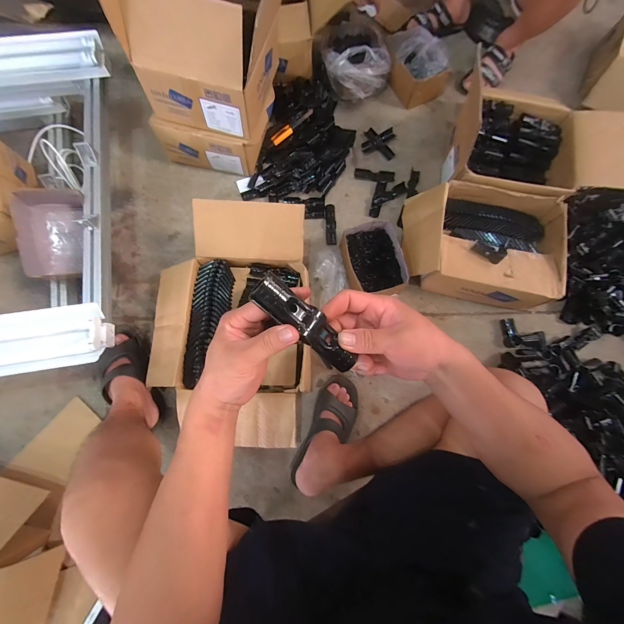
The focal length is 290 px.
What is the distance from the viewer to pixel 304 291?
285 millimetres

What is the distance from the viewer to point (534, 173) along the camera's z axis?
3.001 feet

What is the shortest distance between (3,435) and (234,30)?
1091 mm

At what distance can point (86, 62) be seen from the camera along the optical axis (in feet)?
2.504

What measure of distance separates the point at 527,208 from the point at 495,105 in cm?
34.1

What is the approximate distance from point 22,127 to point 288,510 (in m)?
1.365

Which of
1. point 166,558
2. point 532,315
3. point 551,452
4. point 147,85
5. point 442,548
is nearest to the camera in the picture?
point 166,558

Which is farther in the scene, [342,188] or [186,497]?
[342,188]

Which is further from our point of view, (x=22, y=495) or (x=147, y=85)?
(x=147, y=85)

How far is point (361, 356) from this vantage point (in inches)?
12.03

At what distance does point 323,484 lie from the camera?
584 millimetres

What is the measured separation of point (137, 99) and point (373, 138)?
859mm

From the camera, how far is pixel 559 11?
845mm

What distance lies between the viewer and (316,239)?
0.862m

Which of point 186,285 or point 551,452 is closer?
point 551,452

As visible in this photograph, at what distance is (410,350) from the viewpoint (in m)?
0.283

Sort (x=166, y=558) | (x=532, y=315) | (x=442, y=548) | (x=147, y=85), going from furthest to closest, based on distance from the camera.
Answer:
(x=532, y=315) → (x=147, y=85) → (x=442, y=548) → (x=166, y=558)

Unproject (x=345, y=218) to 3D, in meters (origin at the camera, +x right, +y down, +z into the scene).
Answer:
(0.103, -0.286, 0.877)

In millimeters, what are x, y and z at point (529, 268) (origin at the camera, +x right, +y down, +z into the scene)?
(554, -112, 733)

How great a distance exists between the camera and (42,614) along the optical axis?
0.621 metres

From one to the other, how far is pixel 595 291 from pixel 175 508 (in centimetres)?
106.9

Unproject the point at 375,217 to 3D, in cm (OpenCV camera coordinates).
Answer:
(19.3, -28.6, 87.0)

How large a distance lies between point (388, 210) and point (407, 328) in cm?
69.9
